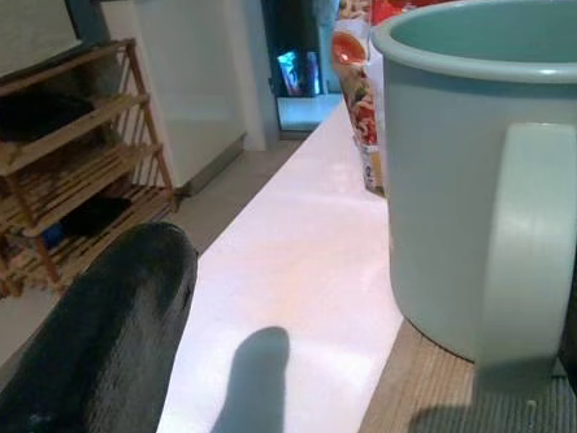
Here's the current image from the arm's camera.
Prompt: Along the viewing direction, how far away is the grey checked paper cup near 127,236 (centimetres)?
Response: not in this picture

